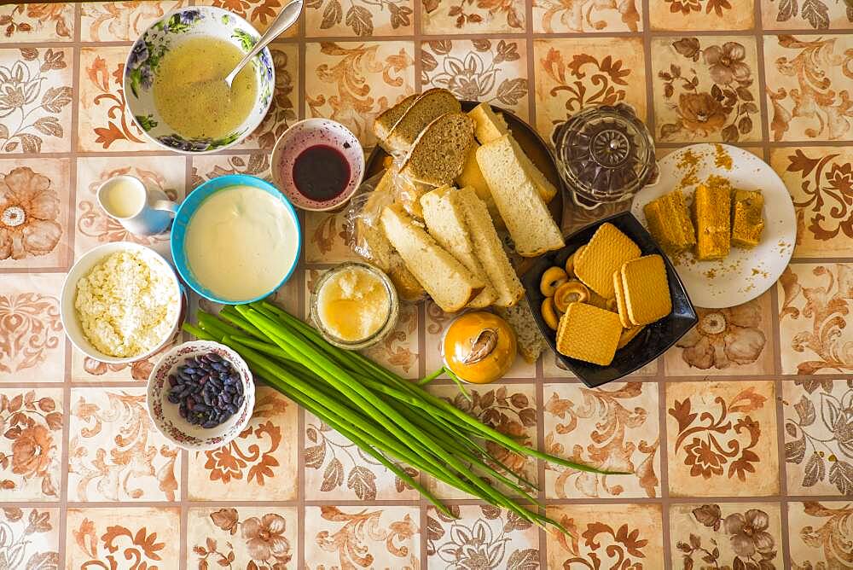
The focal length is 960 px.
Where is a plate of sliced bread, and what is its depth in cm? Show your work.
Location: (458, 201)
Edge pixels: (429, 90), (485, 307)
Size in the image = sqrt((485 - 429)^2 + (307 - 90)^2) = 224 px
Real size ≈ 24.1 cm
Depth = focal length * real size / size in the image = 960 * 24.1 / 224 = 103.3 cm
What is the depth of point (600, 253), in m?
1.025
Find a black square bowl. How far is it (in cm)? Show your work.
Location: (641, 341)
Edge pixels: (560, 249), (661, 353)
Size in the image = sqrt((661 - 560)^2 + (353 - 249)^2) = 145 px
Real size ≈ 15.5 cm
Depth = focal length * real size / size in the image = 960 * 15.5 / 145 = 102.6 cm
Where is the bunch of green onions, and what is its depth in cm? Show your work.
Location: (374, 407)
Edge pixels: (200, 311), (562, 530)
Size in the image = sqrt((562 - 200)^2 + (530 - 311)^2) = 423 px
Real size ≈ 46.2 cm
Depth = focal length * real size / size in the image = 960 * 46.2 / 423 = 104.9 cm
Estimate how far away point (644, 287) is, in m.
1.014
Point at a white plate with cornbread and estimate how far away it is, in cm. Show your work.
Location: (720, 222)
Edge pixels: (674, 152), (764, 290)
Size in the image = sqrt((764 - 674)^2 + (290 - 152)^2) = 165 px
Real size ≈ 18.2 cm
Depth = focal length * real size / size in the image = 960 * 18.2 / 165 = 105.9 cm
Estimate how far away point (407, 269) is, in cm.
105.0
